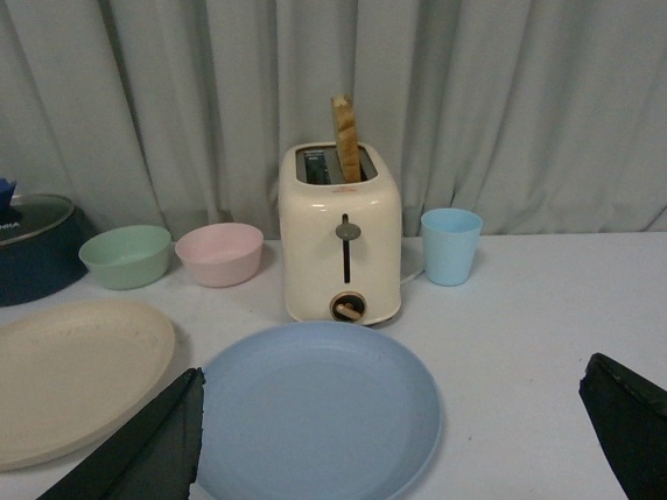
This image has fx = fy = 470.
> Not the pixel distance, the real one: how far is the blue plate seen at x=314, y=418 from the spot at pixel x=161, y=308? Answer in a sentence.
Between the blue plate seen at x=314, y=418 and the spot at pixel x=161, y=308, the distance is 270 mm.
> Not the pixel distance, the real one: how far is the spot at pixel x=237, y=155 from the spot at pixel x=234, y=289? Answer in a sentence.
Between the spot at pixel x=237, y=155 and the spot at pixel x=234, y=289, the distance is 182 mm.
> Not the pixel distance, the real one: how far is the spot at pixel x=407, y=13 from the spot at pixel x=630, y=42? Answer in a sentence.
Between the spot at pixel x=407, y=13 and the spot at pixel x=630, y=42, the distance is 281 mm.
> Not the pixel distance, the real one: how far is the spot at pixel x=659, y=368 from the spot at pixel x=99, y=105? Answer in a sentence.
Between the spot at pixel x=659, y=368 and the spot at pixel x=99, y=105, the distance is 719 mm.
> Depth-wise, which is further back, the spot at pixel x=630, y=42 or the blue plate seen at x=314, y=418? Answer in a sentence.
Between the spot at pixel x=630, y=42 and the blue plate seen at x=314, y=418, the greater distance from the camera belongs to the spot at pixel x=630, y=42.
